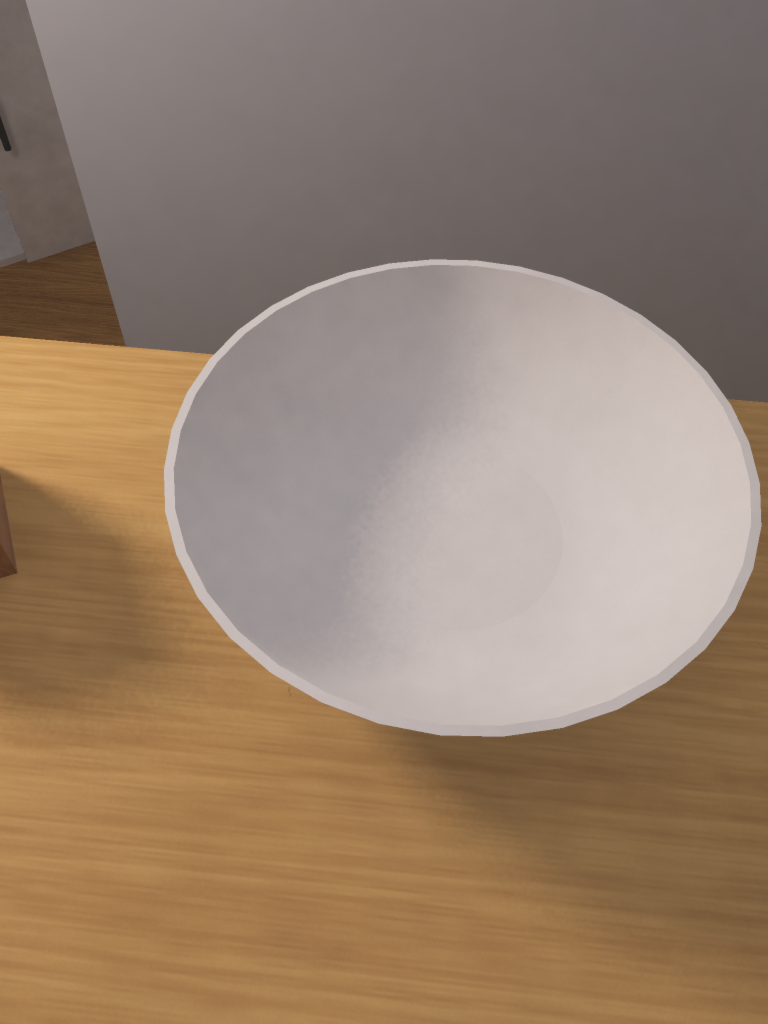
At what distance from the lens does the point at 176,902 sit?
0.268 metres

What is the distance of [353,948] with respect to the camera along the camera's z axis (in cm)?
26.1

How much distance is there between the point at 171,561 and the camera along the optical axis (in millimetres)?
332

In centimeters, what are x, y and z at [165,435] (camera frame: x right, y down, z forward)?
(-8.3, -2.9, 36.4)

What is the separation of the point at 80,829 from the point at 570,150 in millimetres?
587

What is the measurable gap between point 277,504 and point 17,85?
1426mm

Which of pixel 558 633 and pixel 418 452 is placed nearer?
pixel 558 633

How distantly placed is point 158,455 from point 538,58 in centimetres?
43.9

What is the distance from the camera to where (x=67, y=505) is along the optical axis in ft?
1.130

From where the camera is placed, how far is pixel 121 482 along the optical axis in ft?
1.151

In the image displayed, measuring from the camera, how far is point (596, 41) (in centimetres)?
62.4

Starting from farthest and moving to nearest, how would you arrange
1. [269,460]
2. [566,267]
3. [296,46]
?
[566,267] → [296,46] → [269,460]

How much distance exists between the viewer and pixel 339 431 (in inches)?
13.93

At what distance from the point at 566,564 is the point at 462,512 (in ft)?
0.134

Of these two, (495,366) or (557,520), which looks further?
(495,366)

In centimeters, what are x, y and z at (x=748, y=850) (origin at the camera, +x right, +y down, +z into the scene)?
(10.6, 9.8, 27.8)

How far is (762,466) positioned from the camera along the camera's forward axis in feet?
1.178
